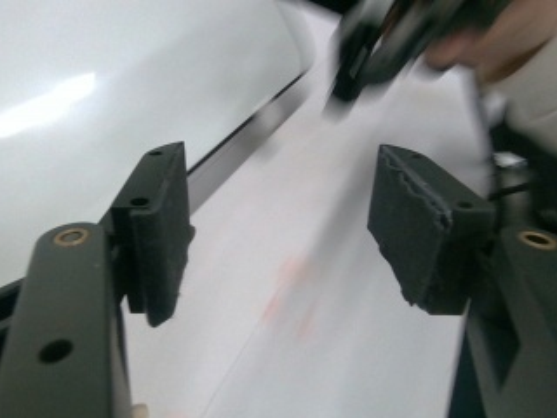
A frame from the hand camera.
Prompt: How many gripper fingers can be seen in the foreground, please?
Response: There are two gripper fingers in the foreground.

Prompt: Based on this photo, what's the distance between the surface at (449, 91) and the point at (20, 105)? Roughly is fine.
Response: 462 millimeters

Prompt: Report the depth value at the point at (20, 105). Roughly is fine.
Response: 167 millimeters

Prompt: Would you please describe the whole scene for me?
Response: Two dark gripper fingers with textured pads reach in from the left and right over a whitish surface that has faint reddish smudges. At the upper left is a glossy, pale panel with a bright reflection and a grey edge. The upper right is blurry, with dark shapes and a skin-coloured area that looks like part of a hand.

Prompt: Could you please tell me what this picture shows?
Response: It shows a dark two-fingered gripper held open over a pale, smooth surface, with a blurry dark object and what looks like part of a hand at the upper right.

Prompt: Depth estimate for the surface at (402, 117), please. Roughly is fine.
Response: 405 millimeters

